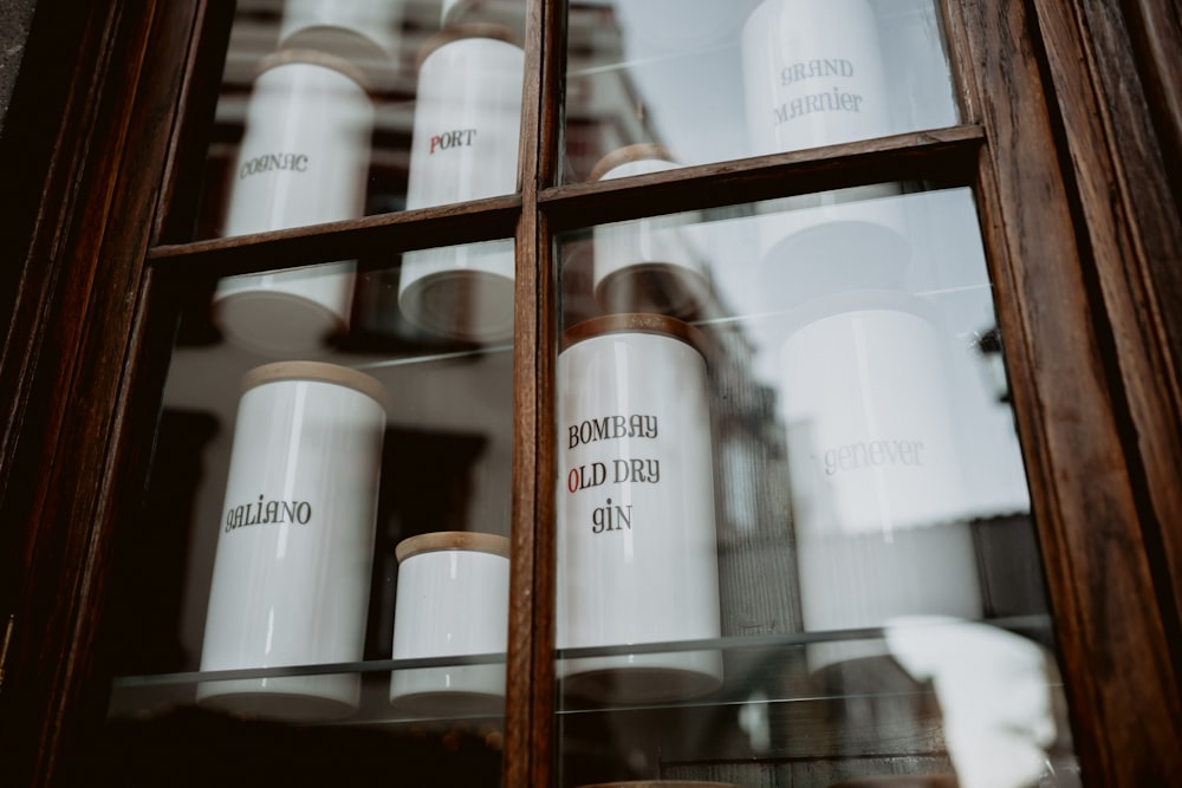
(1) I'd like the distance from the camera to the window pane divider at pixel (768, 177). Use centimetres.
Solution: About 104.0 centimeters
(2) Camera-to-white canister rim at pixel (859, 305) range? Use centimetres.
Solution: About 104.4 centimeters
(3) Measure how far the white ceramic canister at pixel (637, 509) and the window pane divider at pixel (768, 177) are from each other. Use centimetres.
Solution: About 23.5 centimeters
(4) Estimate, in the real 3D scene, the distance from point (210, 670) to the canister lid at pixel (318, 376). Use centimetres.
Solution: About 22.2 centimeters
